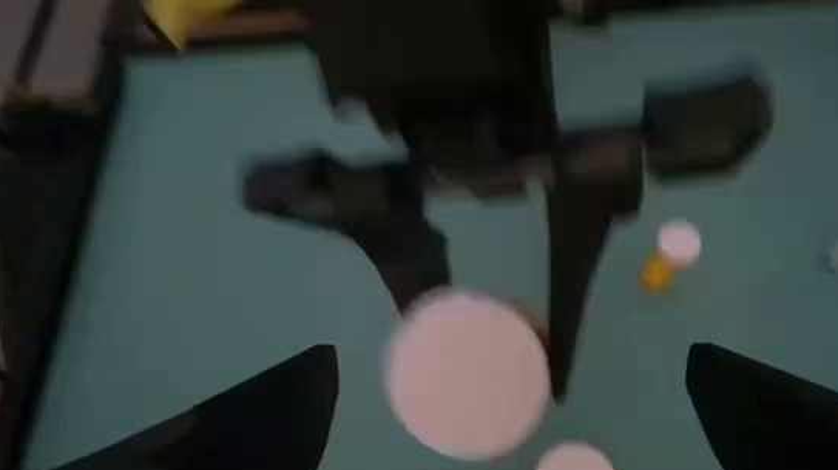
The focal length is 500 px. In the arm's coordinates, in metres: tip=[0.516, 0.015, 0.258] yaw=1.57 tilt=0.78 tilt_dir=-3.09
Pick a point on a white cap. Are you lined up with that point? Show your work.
White cap: pixel (468, 375)
Spot straight below the gripper: (512, 397)
Gap right in the image: about -0.012 m
Gap up in the image: about 0.006 m
Image right, in the arm's axes = (cos(yaw), sin(yaw)) = (cos(1.57), sin(1.57)) = (0.001, 1.000)
Image up, in the arm's axes = (-sin(yaw), cos(yaw)) = (-1.000, 0.001)
Move = gap right * image right + gap up * image up = -0.012 * (0.001, 1.000) + 0.006 * (-1.000, 0.001) = (-0.006, -0.012) m
New position = tip + move = (0.516, 0.015) + (-0.006, -0.012) = (0.510, 0.003) m
Length of the move = sqrt((-0.006)^2 + (-0.012)^2) = 0.013 m
Lined up (within 0.02 m)? 0.013 < 0.02, so yes
